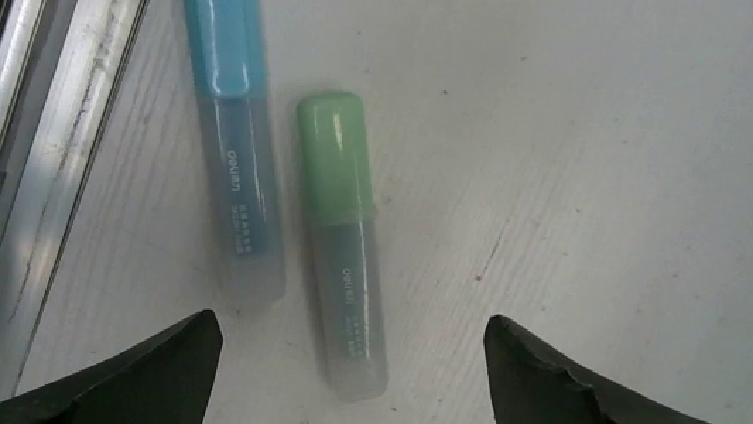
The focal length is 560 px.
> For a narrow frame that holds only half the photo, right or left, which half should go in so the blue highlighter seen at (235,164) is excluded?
right
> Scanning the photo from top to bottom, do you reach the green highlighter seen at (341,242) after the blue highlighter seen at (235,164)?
yes
